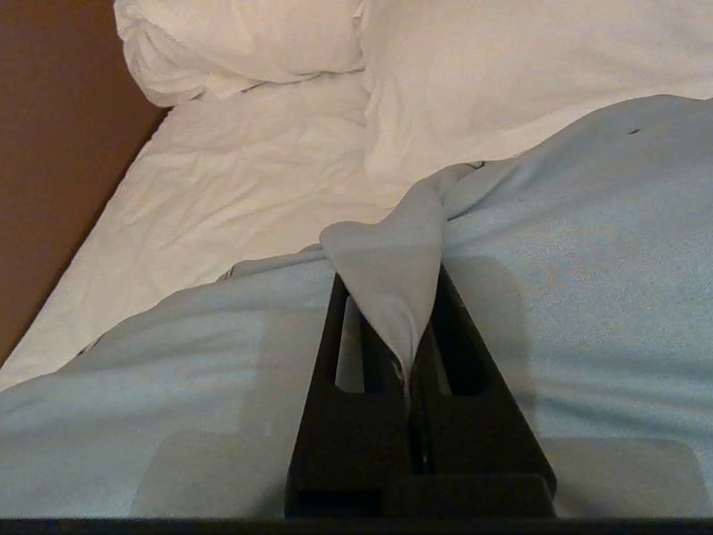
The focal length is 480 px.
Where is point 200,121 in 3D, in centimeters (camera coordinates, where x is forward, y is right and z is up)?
(95.8, -31.3, 29.2)

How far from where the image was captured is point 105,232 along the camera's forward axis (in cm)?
77.2

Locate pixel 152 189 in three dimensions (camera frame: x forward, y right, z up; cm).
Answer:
(81.9, -34.9, 13.4)

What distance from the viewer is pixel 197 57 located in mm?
866

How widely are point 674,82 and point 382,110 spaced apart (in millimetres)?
377

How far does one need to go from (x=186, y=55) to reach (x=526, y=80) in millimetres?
598

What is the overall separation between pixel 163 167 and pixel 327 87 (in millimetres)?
338

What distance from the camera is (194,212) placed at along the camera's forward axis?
0.739 metres

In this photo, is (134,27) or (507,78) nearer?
(507,78)

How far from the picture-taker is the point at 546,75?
0.622 m

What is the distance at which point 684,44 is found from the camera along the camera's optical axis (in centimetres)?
58.8

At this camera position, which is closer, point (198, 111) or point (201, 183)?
point (201, 183)

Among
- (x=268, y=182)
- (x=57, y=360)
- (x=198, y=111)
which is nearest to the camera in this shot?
(x=57, y=360)

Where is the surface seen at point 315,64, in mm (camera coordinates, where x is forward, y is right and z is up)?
(876, -75, 372)

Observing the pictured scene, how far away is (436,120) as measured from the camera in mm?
662

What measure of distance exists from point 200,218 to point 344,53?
0.401 m

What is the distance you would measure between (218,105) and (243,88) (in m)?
0.063

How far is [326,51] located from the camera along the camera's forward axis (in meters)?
0.858

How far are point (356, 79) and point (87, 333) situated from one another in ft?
2.035

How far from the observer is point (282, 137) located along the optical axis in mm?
825

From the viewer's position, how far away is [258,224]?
26.82 inches

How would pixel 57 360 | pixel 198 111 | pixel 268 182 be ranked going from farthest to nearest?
pixel 198 111, pixel 268 182, pixel 57 360

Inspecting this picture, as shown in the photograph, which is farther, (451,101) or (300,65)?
(300,65)
